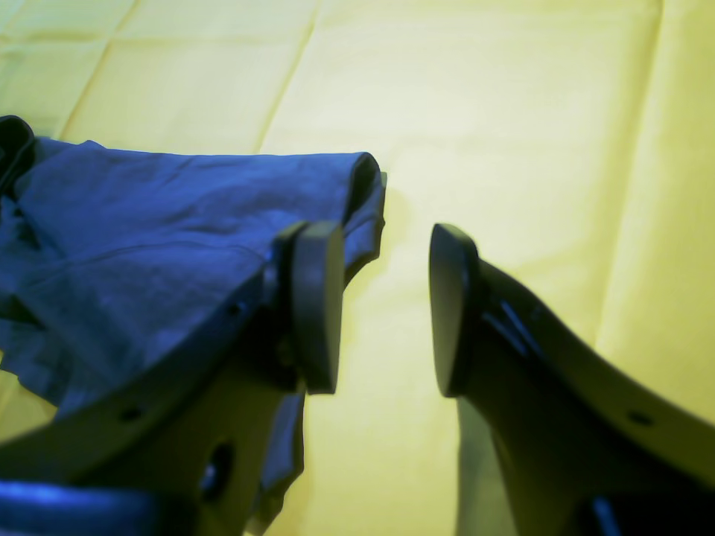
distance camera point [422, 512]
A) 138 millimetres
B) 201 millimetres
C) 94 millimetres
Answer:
B
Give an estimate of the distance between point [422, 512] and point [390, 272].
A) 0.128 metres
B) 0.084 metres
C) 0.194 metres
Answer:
A
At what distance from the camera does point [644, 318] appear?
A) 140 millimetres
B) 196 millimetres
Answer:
B
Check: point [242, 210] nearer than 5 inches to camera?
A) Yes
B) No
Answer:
B
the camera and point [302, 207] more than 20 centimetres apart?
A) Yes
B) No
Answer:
A
